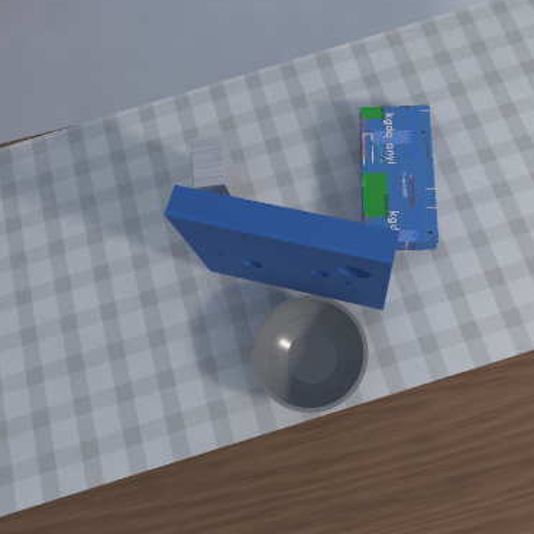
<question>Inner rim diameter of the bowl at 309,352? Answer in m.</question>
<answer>~0.082 m</answer>
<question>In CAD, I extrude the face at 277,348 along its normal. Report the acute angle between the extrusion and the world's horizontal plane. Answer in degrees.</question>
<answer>~50°</answer>
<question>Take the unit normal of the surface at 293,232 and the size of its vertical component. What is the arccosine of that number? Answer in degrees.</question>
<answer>~0°</answer>
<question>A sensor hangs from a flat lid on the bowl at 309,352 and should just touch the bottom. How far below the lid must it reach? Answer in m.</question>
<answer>~0.029 m</answer>
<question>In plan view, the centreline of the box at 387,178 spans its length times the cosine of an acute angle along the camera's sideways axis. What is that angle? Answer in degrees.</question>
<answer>~89°</answer>
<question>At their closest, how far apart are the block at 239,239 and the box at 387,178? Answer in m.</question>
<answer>~0.024 m</answer>
